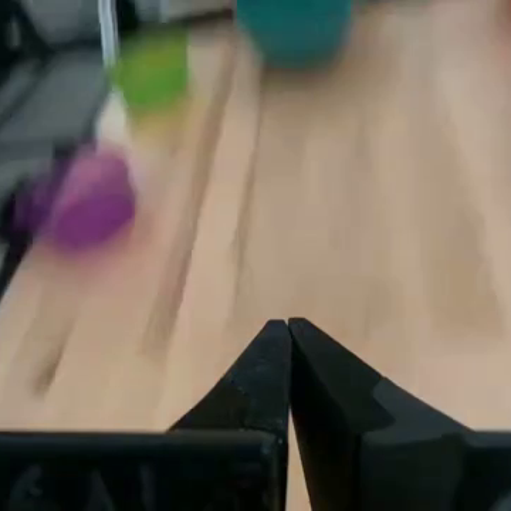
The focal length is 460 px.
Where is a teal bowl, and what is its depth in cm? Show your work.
Pixel: (298, 29)
Opposite edges: (249, 34), (347, 34)
Span in the image = 347 - 249 = 98 px
Physical span ≈ 11.1 cm
Depth = focal length · physical span / span in the image = 460 · 11.1 / 98 = 52.1 cm
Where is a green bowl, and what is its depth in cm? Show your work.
Pixel: (149, 70)
Opposite edges: (111, 74), (187, 70)
Span in the image = √((187 - 111)² + (74 - 70)²) = 76 px
Physical span ≈ 9.6 cm
Depth = focal length · physical span / span in the image = 460 · 9.6 / 76 = 58.1 cm
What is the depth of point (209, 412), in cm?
6.2
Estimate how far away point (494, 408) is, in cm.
25.1
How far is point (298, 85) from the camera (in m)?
0.493
